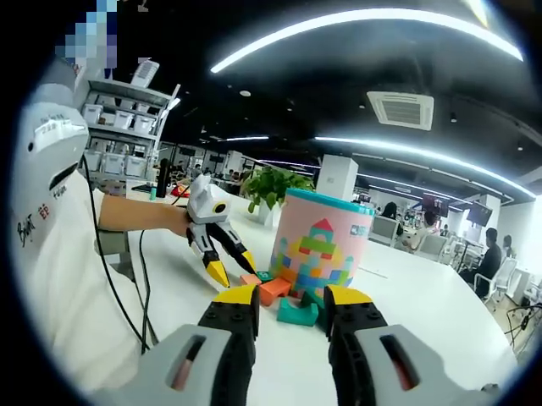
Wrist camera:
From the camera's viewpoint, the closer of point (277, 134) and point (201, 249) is point (201, 249).
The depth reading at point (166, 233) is 0.435 m.
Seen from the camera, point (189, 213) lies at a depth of 0.325 m.
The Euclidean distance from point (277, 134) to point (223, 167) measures 2.114 m.
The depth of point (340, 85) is 2.196 m.
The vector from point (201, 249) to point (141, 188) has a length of 1.059 m.
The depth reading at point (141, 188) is 0.908 m.
